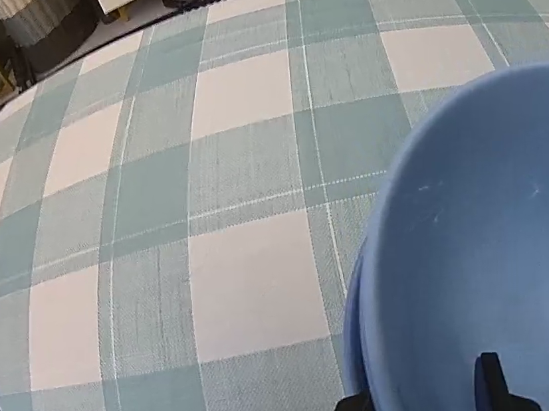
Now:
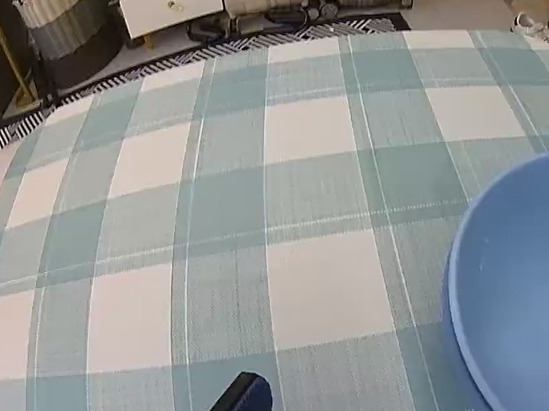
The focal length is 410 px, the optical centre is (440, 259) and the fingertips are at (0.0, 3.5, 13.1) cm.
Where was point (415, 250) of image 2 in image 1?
[355, 233]
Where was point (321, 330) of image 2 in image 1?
[245, 339]
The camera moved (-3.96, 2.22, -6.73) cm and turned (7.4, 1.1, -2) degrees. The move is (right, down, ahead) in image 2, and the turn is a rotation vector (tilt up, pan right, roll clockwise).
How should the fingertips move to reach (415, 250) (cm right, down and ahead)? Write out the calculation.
In image 1: (355, 233)
Lens distortion: small
With the camera's turn undone = (355, 233) rotated by (-7.4, -1.1, 2) degrees = (347, 283)
Shift in x = 347 - 415 = -68 px
Pixels from centre = 347 - 440 = -93 px
Depth = (focal length * move right - pixels from centre * move ahead) / shift = (410 * (-3.96) - (-93) * (-6.73)) / (-68) = (-1623.6 - 625.89) / (-68) = -2249.49 / (-68) = 33.1 cm
Right of the camera = (x - centre x) * depth / focal length = (415 - 440) * 33.1 / 410 = -2.0 cm
Down from the camera = (y - centre y) * depth / focal length = (250 - 259) * 33.1 / 410 = -0.7 cm
From the fingertips = (right, down, depth) - fingertips = (-2.0, -0.7, 33.1) - (0.0, 3.5, 13.1) = (-2.0, -4.2, 20.0) cm
Would closing now pinch that exact spot? no
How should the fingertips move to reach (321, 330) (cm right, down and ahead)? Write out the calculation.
In image 1: (245, 339)
Lens distortion: too large to triangulate
Depth by eye: about 28.4 cm
Right of the camera: about -8.6 cm
Down from the camera: about 5.2 cm
From the fingertips = (right, down, depth) - fingertips = (-8.6, 5.2, 28.4) - (0.0, 3.5, 13.1) = (-8.6, 1.7, 15.3) cm
Would closing now pinch that exact spot? no
